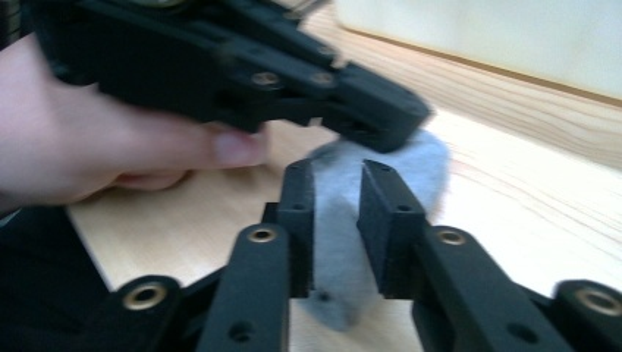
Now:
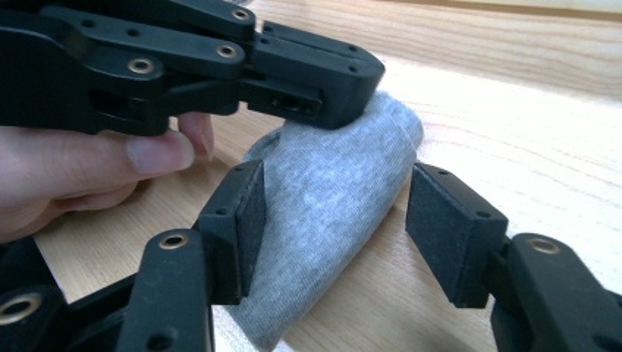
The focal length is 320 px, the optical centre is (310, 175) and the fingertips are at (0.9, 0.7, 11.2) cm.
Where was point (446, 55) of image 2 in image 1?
[460, 103]
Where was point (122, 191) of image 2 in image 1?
[175, 177]
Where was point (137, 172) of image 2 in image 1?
[215, 161]
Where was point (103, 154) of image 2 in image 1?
[196, 141]
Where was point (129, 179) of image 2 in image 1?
[204, 166]
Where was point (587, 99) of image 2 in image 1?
[568, 155]
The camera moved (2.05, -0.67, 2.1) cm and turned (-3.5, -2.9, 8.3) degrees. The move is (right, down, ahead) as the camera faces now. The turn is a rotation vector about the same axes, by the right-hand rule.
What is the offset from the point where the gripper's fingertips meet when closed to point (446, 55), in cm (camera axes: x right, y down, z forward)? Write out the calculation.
Same point in image 1: (460, 103)
Lens distortion: small
Corrected for the turn = (460, 103) rotated by (3.5, 2.9, -8.3) degrees = (469, 57)
Shift in x = 469 − 446 = 23 px
Pixels from centre = 469 − 310 = 159 px
Depth = (focal length × move right − pixels from centre × move ahead) / shift = (320 × 2.05 − 159 × 2.1) / 23 = (656 − 333.9) / 23 = 322.1 / 23 = 14.0 cm
Right of the camera = (x − centre x) × depth / focal length = (446 − 310) × 14.0 / 320 = 6.0 cm
Down from the camera = (y − centre y) × depth / focal length = (55 − 175) × 14.0 / 320 = -5.2 cm
From the fingertips = (right, down, depth) − fingertips = (6.0, -5.2, 14.0) − (0.9, 0.7, 11.2) = (5.1, -5.9, 2.8) cm
Between the fingers? no
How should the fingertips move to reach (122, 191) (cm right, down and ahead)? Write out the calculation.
Same point in image 1: (175, 177)
Lens distortion: small
Corrected for the turn = (175, 177) rotated by (3.5, 2.9, -8.3) degrees = (194, 176)
Shift in x = 194 − 122 = 72 px
Pixels from centre = 194 − 310 = -116 px
Depth = (focal length × move right − pixels from centre × move ahead) / shift = (320 × 2.05 − (-116) × 2.1) / 72 = (656 − (-243.6)) / 72 = 899.6 / 72 = 12.5 cm
Right of the camera = (x − centre x) × depth / focal length = (122 − 310) × 12.5 / 320 = -7.3 cm
Down from the camera = (y − centre y) × depth / focal length = (191 − 175) × 12.5 / 320 = 0.6 cm
From the fingertips = (right, down, depth) − fingertips = (-7.3, 0.6, 12.5) − (0.9, 0.7, 11.2) = (-8.2, -0.1, 1.3) cm
Between the fingers? no
